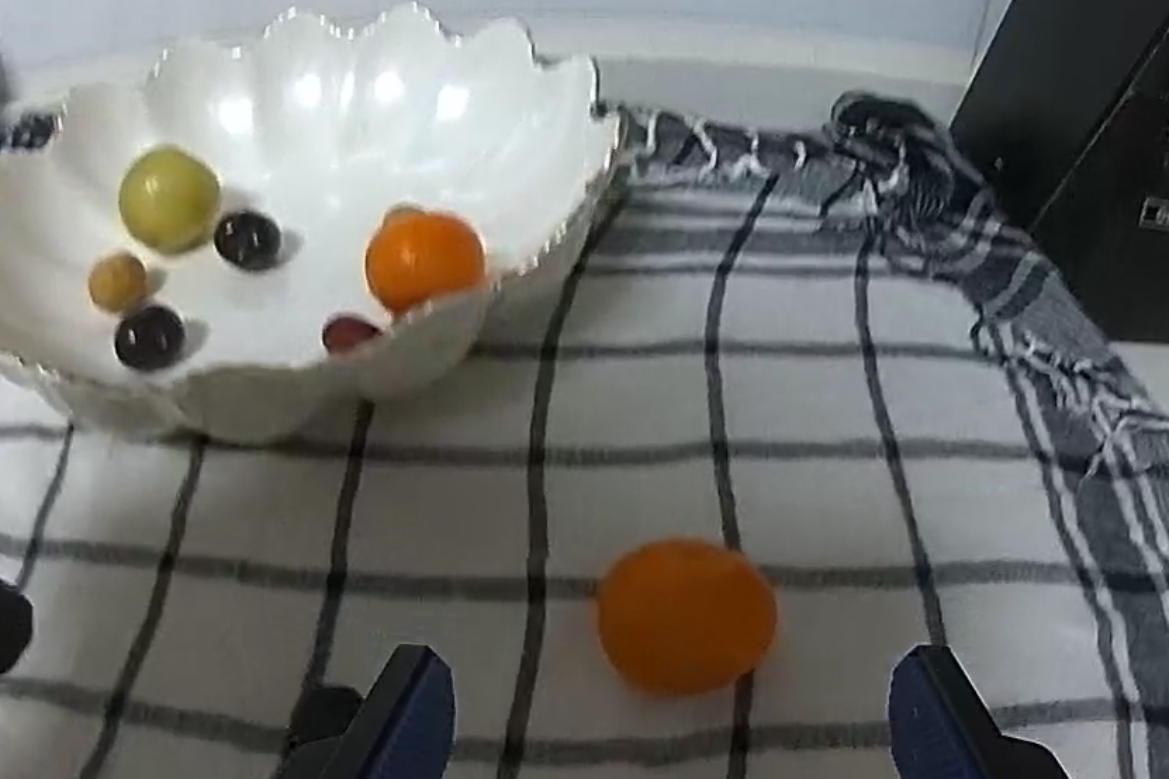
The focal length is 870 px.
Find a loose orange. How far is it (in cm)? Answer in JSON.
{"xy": [688, 616], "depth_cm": 21.2}
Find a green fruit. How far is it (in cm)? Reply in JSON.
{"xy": [170, 194], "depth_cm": 31.6}
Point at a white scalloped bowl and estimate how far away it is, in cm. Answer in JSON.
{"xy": [238, 402], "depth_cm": 22.3}
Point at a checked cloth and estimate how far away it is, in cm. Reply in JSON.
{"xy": [801, 445], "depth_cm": 30.1}
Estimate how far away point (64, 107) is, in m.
0.320
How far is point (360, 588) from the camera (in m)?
0.246
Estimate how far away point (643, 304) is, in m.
0.350
